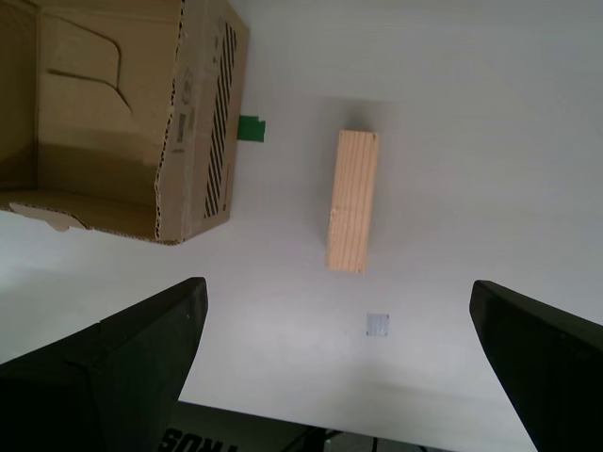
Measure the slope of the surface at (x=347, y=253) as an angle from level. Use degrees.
Approximately 1°
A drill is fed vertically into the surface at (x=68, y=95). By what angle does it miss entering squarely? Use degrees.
Approximately 0°
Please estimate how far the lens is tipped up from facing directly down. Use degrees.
Approximately 12°
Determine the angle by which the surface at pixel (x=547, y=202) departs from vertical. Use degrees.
Approximately 90°
